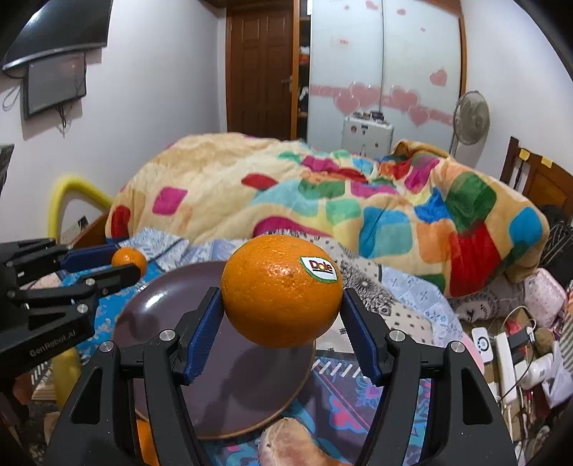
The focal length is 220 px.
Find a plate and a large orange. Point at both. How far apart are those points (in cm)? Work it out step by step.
Plate: at (154, 308), depth ~ 20.3 cm
Large orange: at (281, 290), depth ~ 9.0 cm
Offset across the image ~ 14.6 cm
Depth offset = 20.3 - 9.0 = 11.3 cm
Straight-line distance = sqrt(offset across the image**2 + depth offset**2) = sqrt(14.6**2 + 11.3**2) = 18.5 cm
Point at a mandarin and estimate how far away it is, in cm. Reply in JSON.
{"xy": [129, 258], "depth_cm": 14.2}
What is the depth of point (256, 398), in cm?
13.4
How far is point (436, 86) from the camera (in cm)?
117.2
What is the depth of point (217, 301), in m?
0.102
